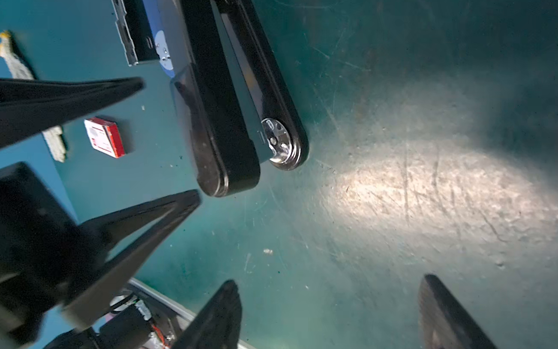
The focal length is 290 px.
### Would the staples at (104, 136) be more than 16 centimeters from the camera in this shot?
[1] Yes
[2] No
1

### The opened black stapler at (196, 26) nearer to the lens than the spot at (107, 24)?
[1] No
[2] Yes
2

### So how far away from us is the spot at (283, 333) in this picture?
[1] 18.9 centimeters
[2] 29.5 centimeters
2

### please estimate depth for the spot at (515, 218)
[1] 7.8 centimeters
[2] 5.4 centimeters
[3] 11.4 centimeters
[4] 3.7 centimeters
3

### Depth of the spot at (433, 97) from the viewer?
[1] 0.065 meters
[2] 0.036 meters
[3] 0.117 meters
3

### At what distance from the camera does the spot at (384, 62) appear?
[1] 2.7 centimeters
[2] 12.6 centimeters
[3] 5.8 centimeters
2

